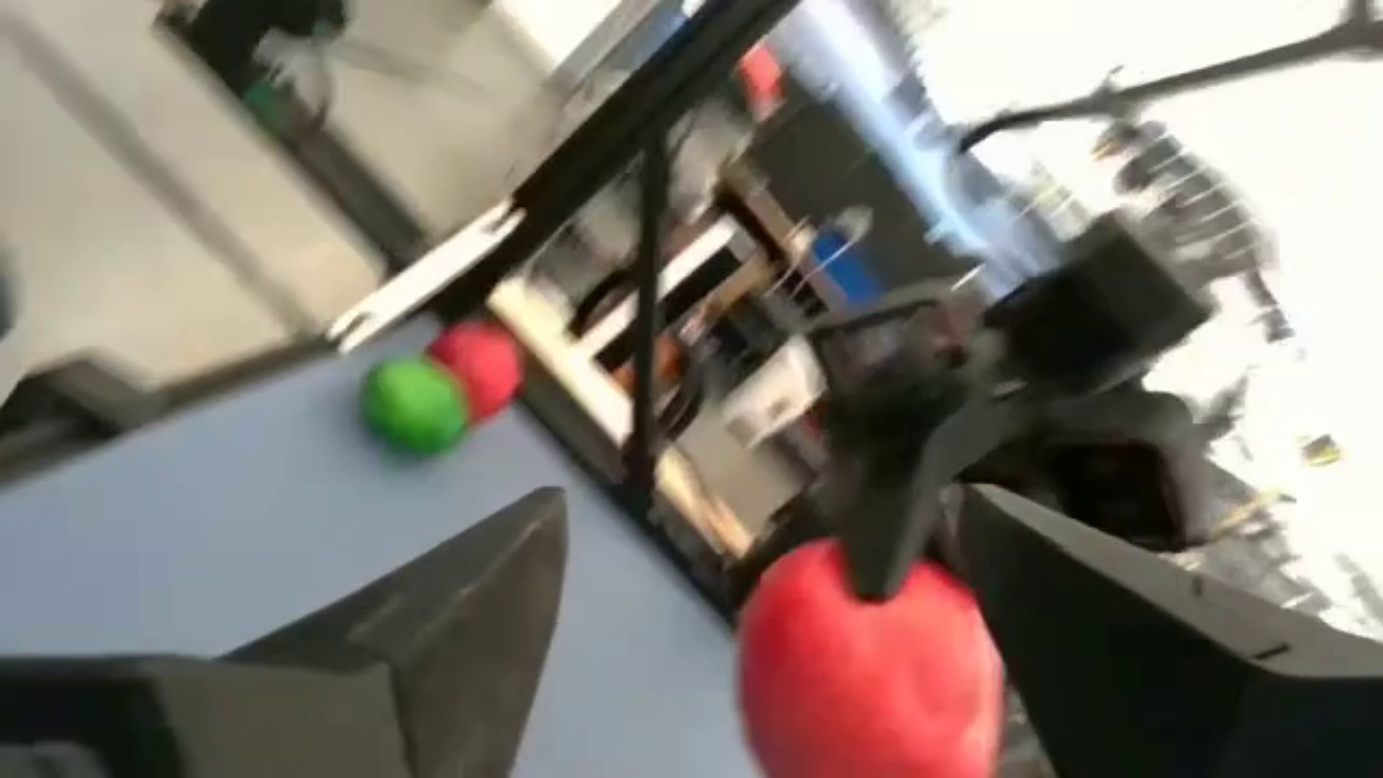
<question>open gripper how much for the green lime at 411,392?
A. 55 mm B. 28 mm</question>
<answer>A. 55 mm</answer>
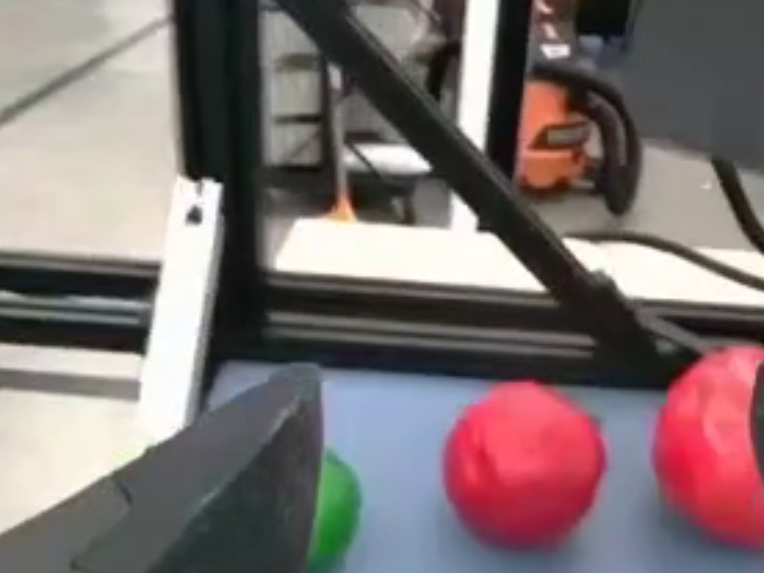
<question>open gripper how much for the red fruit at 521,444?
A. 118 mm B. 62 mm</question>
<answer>B. 62 mm</answer>
